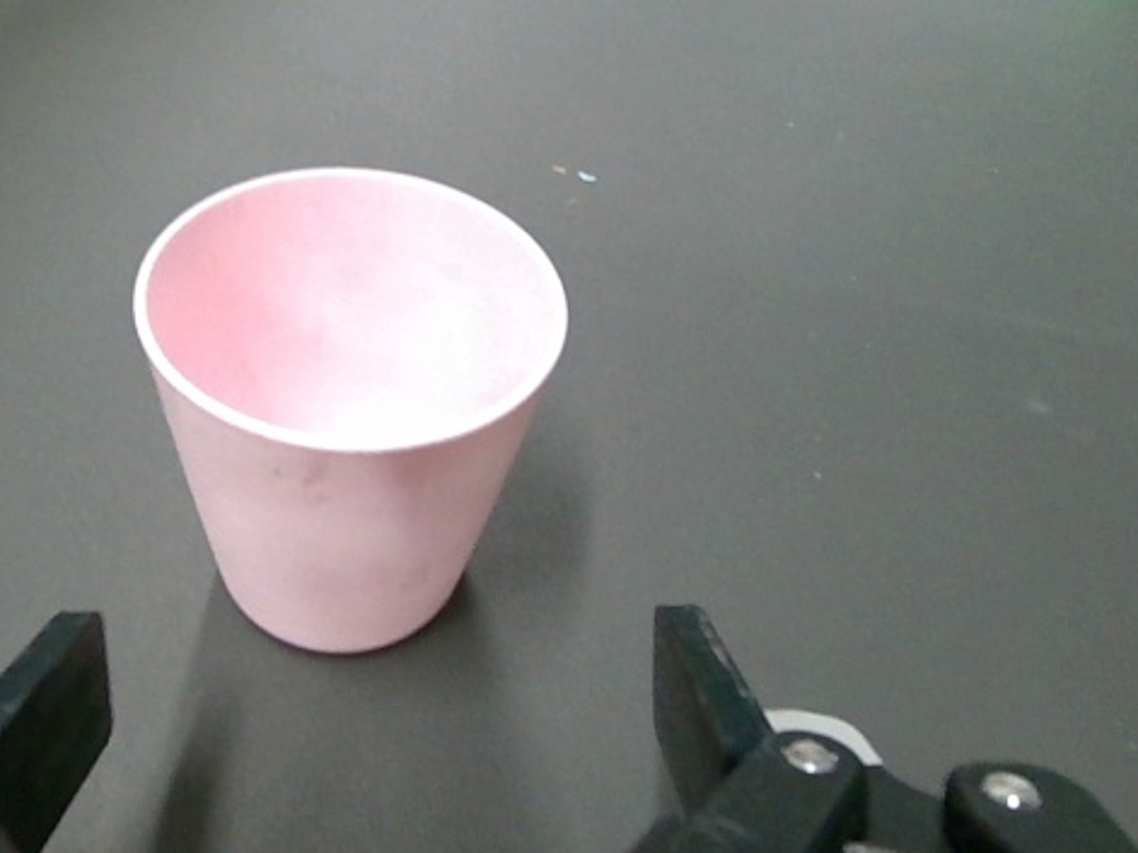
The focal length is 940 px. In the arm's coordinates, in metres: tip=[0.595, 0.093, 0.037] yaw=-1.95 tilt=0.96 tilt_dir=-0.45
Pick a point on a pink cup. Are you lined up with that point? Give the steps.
Pink cup: pixel (353, 327)
Going straight down, the gripper lands at: (380, 758)
Offset right in the picture: about -0.010 m
Offset up in the picture: about 0.078 m
Picture right, in the arm's axes = (cos(yaw), sin(yaw)) = (cos(-1.95), sin(-1.95)) = (-0.370, -0.929)
Picture up, in the arm's axes = (-sin(yaw), cos(yaw)) = (0.929, -0.370)
Move = offset right * picture right + offset up * picture up = -0.010 * (-0.370, -0.929) + 0.078 * (0.929, -0.370) = (0.076, -0.020) m
New position = tip + move = (0.595, 0.093) + (0.076, -0.020) = (0.671, 0.073) m
Length of the move = sqrt(0.076^2 + (-0.020)^2) = 0.079 m
Lined up (within 0.02 m)? 0.079 >= 0.02, so no
